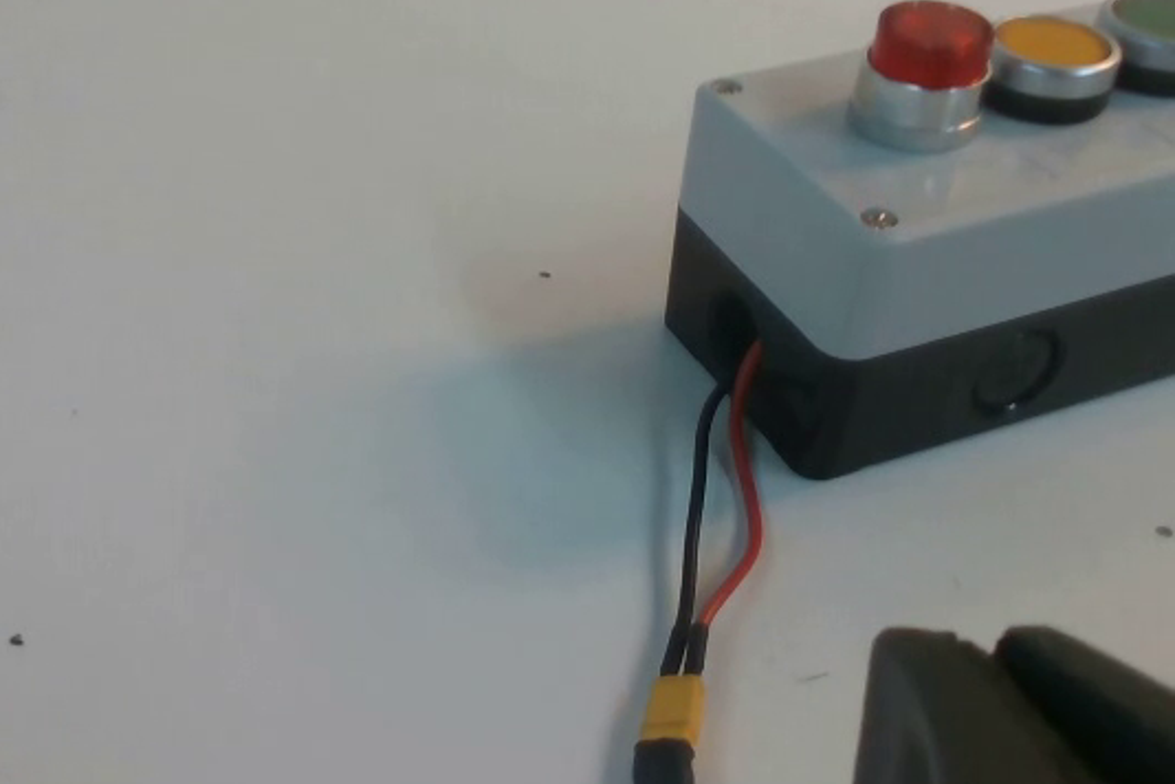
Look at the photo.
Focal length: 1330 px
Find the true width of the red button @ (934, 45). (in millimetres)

~23 millimetres.

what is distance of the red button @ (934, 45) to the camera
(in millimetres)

~277 millimetres.

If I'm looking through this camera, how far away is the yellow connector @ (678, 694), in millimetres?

~258 millimetres.

